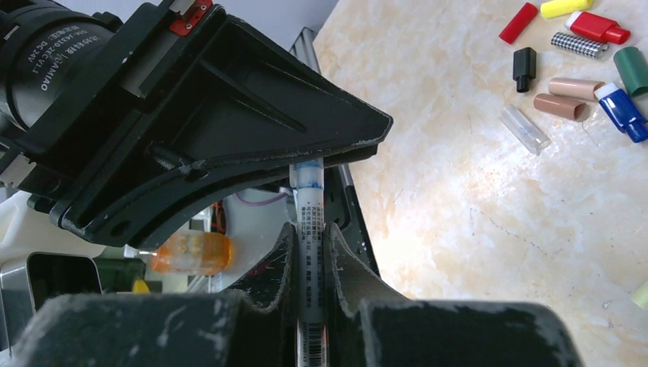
Is it the case that pixel (66, 72) is closer to the camera than pixel (223, 228)?
A. No
B. Yes
B.
Of pixel (218, 118) and pixel (202, 257), which one is farther from the camera?
A. pixel (202, 257)
B. pixel (218, 118)
A.
How far is pixel (238, 172) from me, looking through this camera?
A. 0.23 m
B. 0.13 m
C. 0.07 m
B.
distance from pixel (218, 118) to pixel (523, 329)?
A. 0.12 m
B. 0.06 m
A.
